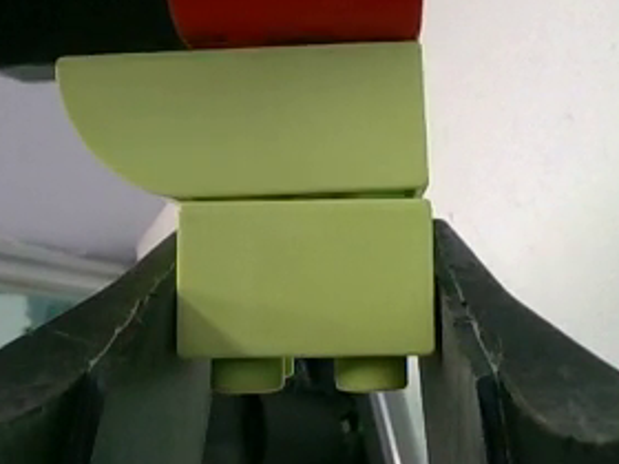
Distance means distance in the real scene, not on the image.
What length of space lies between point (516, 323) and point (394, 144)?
0.027 m

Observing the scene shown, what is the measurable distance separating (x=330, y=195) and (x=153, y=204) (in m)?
0.676

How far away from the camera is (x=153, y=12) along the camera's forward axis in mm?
160

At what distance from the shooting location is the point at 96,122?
11.3 cm

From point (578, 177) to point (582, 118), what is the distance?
0.029 metres

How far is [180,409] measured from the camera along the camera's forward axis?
0.376 feet

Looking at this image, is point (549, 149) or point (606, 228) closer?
point (606, 228)

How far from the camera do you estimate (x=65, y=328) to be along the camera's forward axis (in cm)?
9.8

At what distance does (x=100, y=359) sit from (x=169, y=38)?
0.087 meters

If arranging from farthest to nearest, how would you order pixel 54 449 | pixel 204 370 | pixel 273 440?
pixel 273 440, pixel 204 370, pixel 54 449

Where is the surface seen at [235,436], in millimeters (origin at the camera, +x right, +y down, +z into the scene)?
(-35, 96, 430)

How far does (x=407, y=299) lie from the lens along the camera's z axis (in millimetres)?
110

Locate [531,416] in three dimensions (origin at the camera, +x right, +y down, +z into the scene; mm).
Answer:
(17, 14, 67)

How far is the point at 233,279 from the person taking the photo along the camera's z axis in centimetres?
11.2

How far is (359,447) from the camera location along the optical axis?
475 mm

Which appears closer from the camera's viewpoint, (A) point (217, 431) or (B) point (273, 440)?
(A) point (217, 431)

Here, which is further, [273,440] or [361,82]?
[273,440]

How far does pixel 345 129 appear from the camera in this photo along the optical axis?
0.357 ft

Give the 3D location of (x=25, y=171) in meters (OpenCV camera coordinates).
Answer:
(-0.226, -0.050, 0.702)

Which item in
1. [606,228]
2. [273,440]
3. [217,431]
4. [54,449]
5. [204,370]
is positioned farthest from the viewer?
[273,440]

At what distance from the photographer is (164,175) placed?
0.112 meters

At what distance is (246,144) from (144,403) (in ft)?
0.111

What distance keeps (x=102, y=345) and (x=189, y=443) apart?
0.109ft
